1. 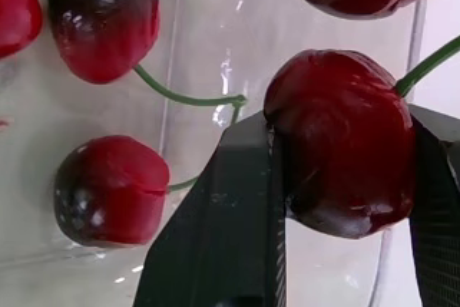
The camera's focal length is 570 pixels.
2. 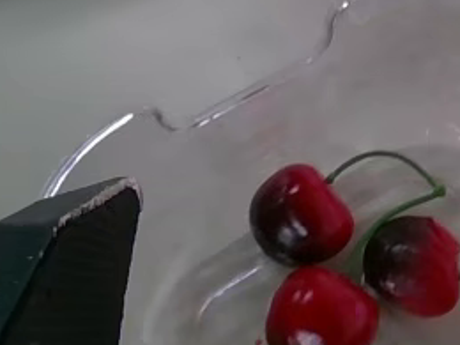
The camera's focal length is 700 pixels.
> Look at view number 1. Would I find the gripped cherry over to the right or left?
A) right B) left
B
